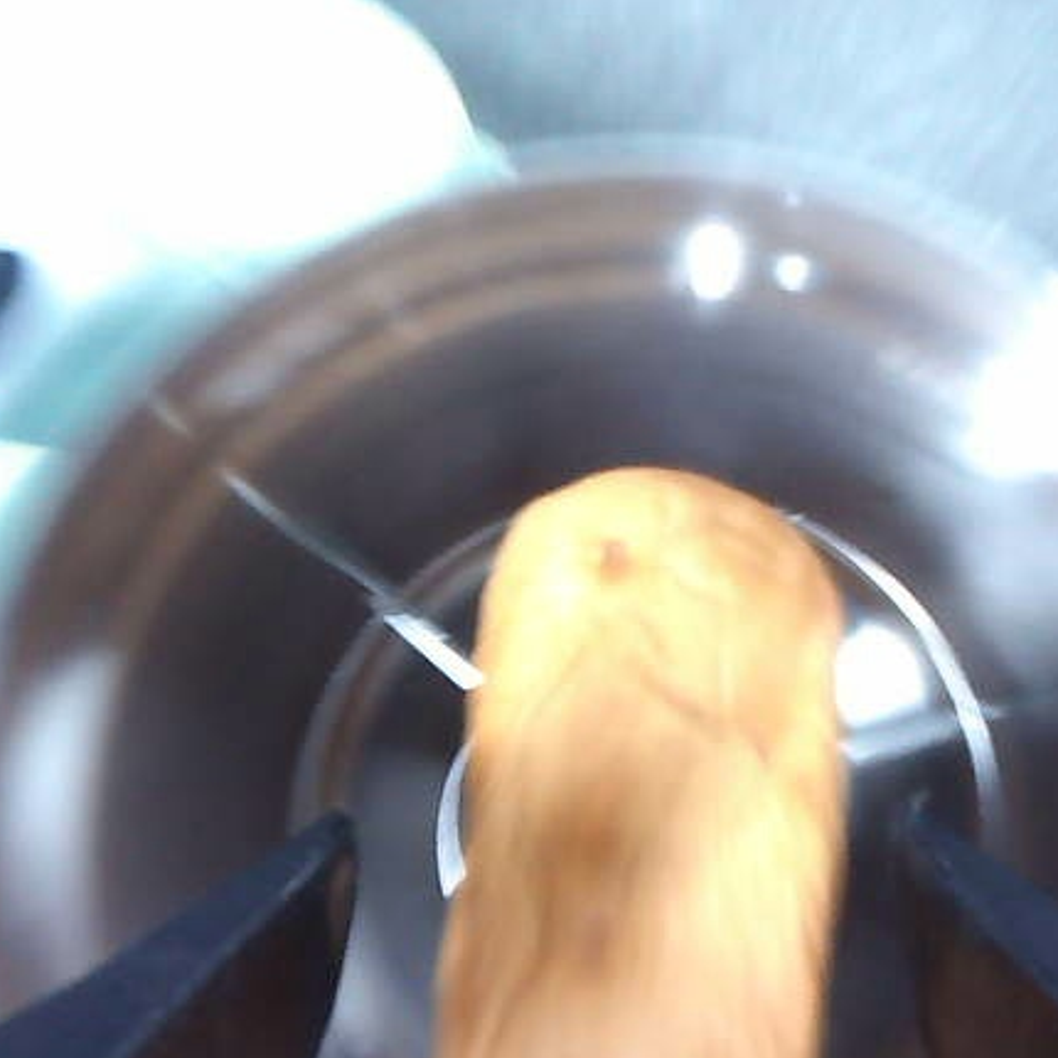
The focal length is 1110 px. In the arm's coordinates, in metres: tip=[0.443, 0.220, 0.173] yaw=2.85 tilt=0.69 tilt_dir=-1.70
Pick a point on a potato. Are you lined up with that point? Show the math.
Potato: at (636, 960)
Spot straight below the gripper: (629, 848)
Error right in the picture ≈ 0.000 m
Error up in the picture ≈ -0.011 m
Picture right, in the arm's axes = (cos(yaw), sin(yaw)) = (cos(2.85), sin(2.85)) = (-0.958, 0.287)
Picture up, in the arm's axes = (-sin(yaw), cos(yaw)) = (-0.287, -0.958)
Move = error right × picture right + error up × picture up = 0.000 × (-0.958, 0.287) + (-0.011) × (-0.287, -0.958) = (0.003, 0.011) m
Target = tip + move = (0.443, 0.220) + (0.003, 0.011) = (0.446, 0.231) m
Distance to move = √(0.003² + 0.011²) = 0.011 m
Lined up (within 0.02 m)? 0.011 < 0.02, so yes
